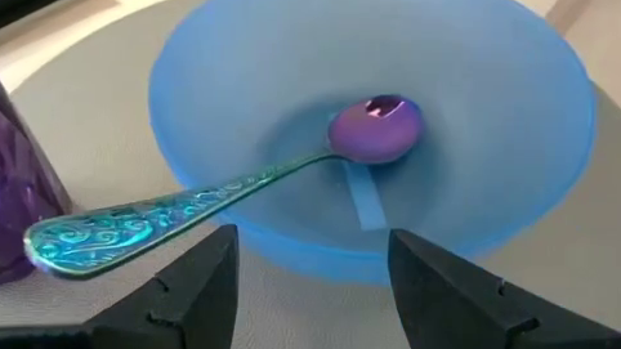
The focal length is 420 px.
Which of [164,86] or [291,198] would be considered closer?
[164,86]

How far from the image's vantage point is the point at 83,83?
23.4 cm

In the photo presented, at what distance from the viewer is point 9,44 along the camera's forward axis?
0.828 feet

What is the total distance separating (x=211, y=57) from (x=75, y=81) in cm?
10.7

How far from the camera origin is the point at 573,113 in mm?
163

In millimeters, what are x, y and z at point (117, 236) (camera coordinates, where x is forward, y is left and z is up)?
(85, 41, -13)

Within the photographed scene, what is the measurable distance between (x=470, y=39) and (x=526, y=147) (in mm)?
61

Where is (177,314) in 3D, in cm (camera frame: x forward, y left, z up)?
(6.0, 2.0, -2.1)

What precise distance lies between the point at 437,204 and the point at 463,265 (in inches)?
4.21

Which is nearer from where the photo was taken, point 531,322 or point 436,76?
point 531,322

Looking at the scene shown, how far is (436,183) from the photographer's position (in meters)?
0.197

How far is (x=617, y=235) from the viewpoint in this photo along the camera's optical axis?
197 mm

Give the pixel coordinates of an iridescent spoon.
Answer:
(251, 183)

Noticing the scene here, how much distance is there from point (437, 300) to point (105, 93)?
0.712 feet

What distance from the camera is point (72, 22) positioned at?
10.59 inches

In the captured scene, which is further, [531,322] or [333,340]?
[333,340]

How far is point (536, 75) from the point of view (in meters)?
0.181

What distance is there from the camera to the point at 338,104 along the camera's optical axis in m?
0.225
